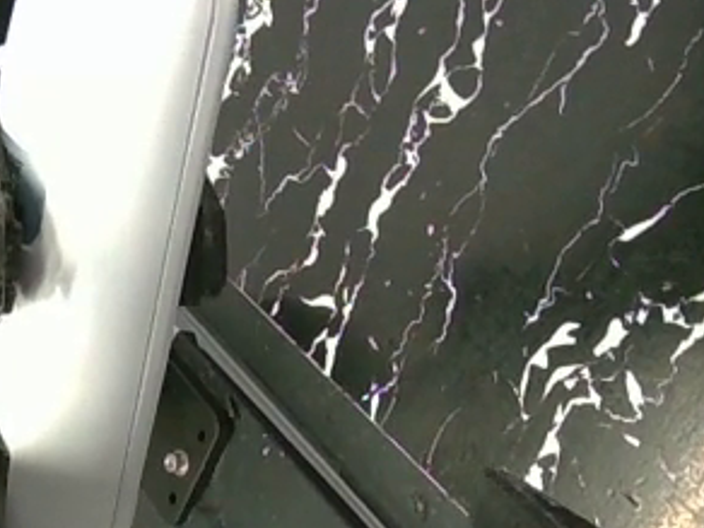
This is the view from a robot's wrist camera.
The camera is separated from the spot at pixel (517, 90) by 15 in.
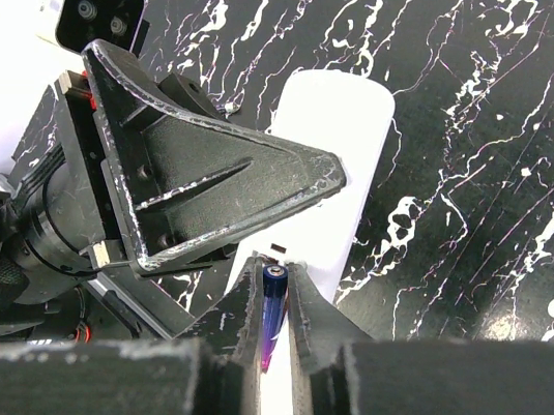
The camera is separated from the spot at pixel (413, 63) by 14 in.
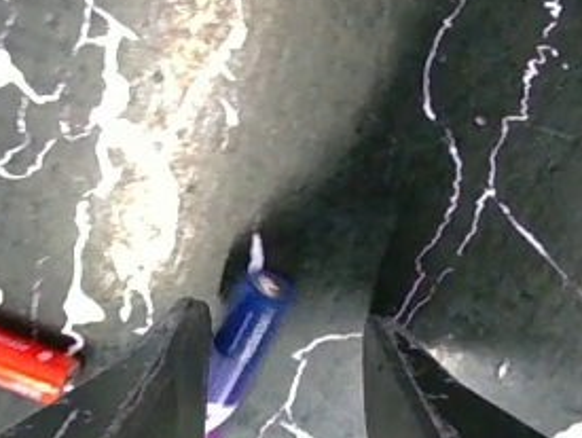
The camera is separated from the spot at pixel (396, 144) by 6 in.
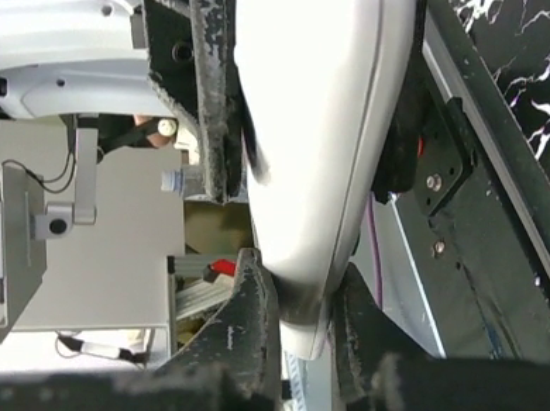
The camera is separated from the spot at pixel (490, 110) by 16 in.
